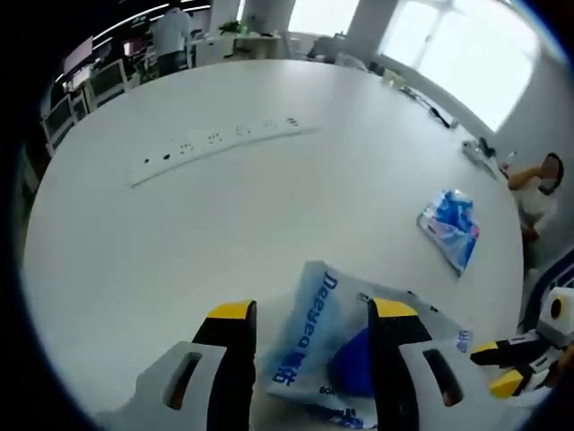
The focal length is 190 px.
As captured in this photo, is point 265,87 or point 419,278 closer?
point 419,278

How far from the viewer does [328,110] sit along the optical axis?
13.32 inches

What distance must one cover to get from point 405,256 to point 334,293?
0.104 m

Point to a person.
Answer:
[538, 189]

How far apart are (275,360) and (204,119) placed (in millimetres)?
331

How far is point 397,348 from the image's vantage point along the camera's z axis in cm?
5.9

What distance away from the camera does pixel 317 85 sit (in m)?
0.429

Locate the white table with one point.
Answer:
(134,251)

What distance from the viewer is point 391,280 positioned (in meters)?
0.169

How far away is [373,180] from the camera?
0.797 feet

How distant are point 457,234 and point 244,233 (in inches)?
9.67

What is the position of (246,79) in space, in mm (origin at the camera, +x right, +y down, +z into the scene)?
(-157, -374, 381)

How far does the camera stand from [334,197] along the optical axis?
210 mm

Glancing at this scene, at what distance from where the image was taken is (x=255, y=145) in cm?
23.1

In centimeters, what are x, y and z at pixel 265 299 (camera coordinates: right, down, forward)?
(-3.1, 6.0, 13.8)

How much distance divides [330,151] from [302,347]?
0.239m

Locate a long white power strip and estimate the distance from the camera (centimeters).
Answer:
(215, 139), 22.4 centimeters

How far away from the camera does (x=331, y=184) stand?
0.219 metres

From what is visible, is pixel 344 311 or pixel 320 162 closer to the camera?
pixel 344 311

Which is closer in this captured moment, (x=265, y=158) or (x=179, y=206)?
(x=179, y=206)
